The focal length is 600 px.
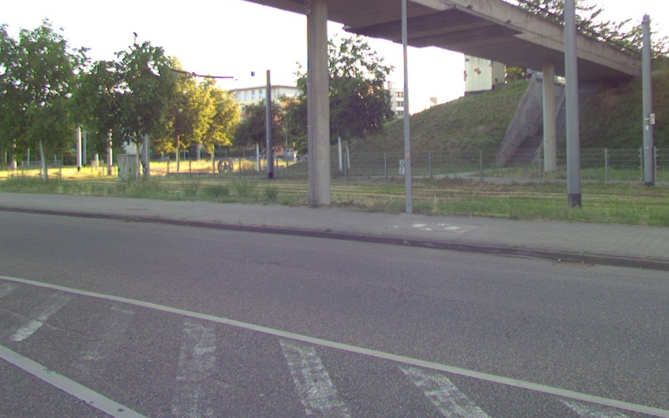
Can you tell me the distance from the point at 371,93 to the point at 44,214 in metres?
21.0

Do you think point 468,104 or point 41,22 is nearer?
point 41,22

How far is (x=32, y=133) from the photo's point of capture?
2586 cm

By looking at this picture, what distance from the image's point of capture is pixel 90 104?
72.8 ft

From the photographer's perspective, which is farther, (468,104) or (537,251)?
(468,104)

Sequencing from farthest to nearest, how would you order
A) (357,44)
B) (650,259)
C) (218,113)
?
(218,113) > (357,44) > (650,259)

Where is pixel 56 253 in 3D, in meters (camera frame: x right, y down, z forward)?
(-4.55, 0.69, 9.90)

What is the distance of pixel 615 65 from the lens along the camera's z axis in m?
34.4

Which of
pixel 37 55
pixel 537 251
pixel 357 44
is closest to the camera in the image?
pixel 537 251

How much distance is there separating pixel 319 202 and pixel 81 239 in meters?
6.41

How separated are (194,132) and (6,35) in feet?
87.8

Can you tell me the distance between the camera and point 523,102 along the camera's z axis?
41.1m

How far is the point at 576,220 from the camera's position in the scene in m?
12.4

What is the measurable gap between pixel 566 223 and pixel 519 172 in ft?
64.8

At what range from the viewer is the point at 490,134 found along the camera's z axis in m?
40.1

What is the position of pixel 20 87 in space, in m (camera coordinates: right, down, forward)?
(-14.66, -5.49, 27.45)

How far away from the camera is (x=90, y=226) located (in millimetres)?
14027

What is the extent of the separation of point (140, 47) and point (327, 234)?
15.3 metres

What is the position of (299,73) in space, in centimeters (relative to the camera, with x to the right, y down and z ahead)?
(-220, -830, 3708)

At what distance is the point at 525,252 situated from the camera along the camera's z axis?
31.0ft

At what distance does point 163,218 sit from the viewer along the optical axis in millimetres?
14903

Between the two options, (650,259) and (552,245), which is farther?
(552,245)

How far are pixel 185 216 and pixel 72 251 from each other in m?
5.34
